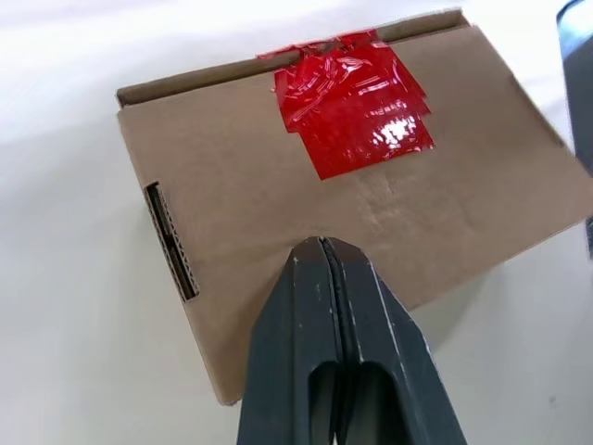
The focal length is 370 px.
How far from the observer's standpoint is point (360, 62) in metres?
0.13

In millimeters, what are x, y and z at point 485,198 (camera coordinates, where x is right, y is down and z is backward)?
(60, -8, -116)

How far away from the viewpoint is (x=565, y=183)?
12.2 centimetres

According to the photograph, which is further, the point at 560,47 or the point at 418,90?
the point at 560,47

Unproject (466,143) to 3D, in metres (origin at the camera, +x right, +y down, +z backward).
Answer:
(0.057, -0.027, -0.123)

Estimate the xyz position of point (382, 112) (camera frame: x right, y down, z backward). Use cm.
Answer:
(2.9, -3.8, -12.3)

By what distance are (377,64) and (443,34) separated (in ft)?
0.11

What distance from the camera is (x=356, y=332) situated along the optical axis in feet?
0.20

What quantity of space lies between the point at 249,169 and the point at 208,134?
1.7 cm

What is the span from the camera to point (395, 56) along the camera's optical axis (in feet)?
0.43

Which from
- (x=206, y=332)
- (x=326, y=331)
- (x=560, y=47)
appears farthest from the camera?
(x=560, y=47)

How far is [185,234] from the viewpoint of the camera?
0.323 ft

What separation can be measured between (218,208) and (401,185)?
56mm

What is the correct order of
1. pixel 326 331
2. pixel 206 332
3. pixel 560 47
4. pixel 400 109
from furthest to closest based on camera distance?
pixel 560 47 → pixel 400 109 → pixel 206 332 → pixel 326 331

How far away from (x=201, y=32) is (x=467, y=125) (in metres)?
0.14

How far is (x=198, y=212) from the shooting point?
0.10 meters

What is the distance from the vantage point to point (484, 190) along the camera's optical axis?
117mm

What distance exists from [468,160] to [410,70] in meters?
0.04

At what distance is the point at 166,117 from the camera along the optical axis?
110 mm

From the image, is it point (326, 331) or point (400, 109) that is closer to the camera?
point (326, 331)

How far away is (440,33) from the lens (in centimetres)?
13.9

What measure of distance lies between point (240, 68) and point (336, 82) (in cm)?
3.3

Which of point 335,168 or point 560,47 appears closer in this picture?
point 335,168
